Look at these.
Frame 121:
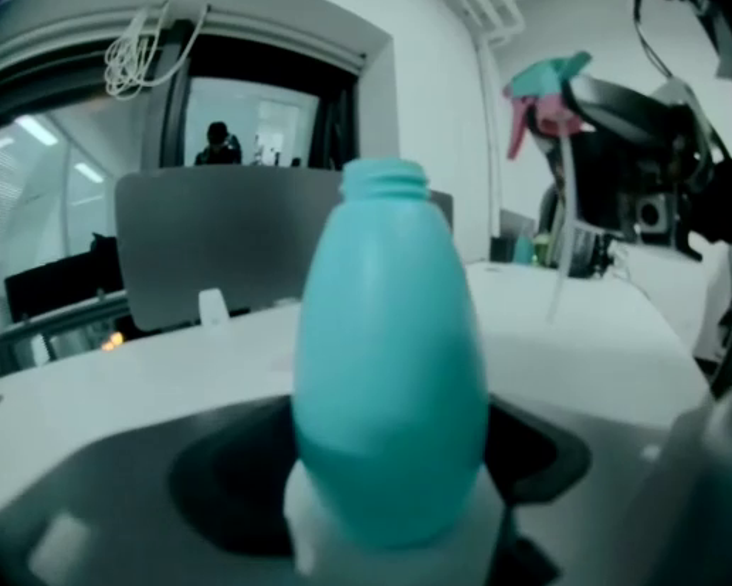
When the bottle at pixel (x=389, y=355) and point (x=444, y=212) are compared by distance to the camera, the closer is the bottle at pixel (x=389, y=355).
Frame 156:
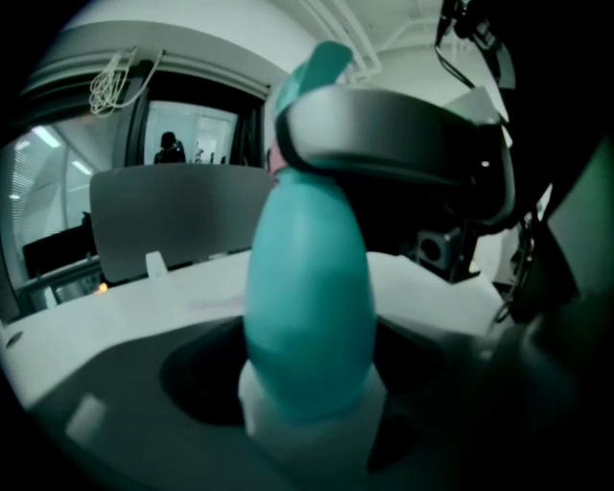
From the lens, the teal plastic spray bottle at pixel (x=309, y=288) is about 5.1 centimeters away.
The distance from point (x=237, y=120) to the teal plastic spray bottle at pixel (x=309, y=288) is 138.9 centimeters.
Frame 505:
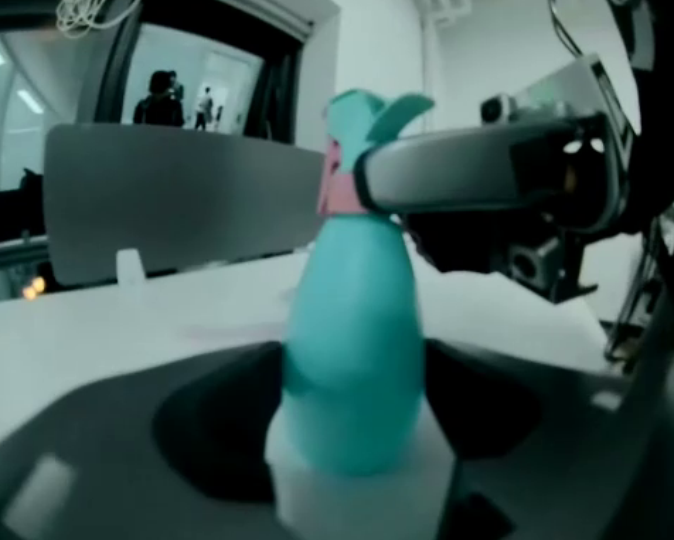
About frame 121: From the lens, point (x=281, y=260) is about 36.8 centimeters away.
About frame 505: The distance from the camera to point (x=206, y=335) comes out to 20.3 centimeters.
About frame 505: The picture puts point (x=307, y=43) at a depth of 65.7 centimeters.
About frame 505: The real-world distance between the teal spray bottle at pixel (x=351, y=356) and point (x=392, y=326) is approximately 1.7 centimeters.
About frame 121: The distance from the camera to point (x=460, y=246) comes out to 109.1 centimeters.
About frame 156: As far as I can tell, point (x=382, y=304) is 16.7 centimeters from the camera.
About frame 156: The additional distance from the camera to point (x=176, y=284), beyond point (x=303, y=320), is 16.7 centimeters.
